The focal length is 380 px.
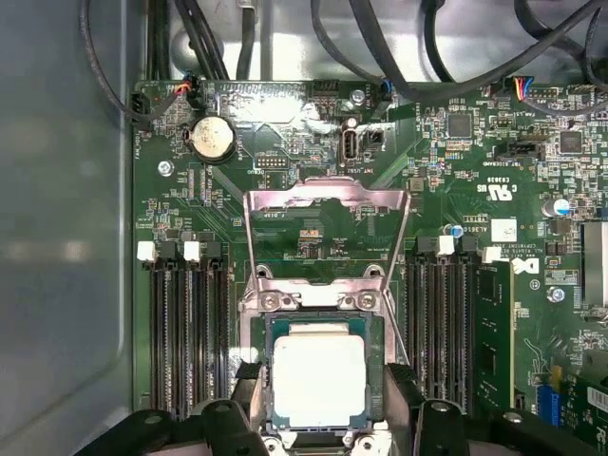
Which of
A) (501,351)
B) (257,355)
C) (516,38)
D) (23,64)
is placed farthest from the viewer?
(516,38)

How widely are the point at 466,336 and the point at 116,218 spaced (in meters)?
0.18

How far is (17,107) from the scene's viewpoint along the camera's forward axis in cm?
10.7

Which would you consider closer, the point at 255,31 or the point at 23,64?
the point at 23,64

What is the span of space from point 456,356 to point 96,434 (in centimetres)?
16.6

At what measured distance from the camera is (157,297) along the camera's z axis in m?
0.18

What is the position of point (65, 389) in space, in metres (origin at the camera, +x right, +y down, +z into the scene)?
(-0.085, 0.055, 0.133)

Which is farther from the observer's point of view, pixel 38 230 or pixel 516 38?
pixel 516 38

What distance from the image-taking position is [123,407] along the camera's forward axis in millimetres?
177

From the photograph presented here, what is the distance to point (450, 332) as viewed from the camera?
0.18m

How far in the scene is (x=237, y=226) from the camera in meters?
0.19

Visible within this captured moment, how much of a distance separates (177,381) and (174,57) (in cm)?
16.9

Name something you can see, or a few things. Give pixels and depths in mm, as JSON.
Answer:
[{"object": "small square silver-topped cpu", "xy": [318, 381], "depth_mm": 178}]

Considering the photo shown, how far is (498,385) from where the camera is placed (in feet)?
0.54

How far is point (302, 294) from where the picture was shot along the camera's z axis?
0.18 meters

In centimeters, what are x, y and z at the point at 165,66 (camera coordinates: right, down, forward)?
(-7.3, -8.9, 20.0)

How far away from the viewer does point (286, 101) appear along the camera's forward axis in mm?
187

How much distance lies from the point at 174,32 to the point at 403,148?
5.41 inches
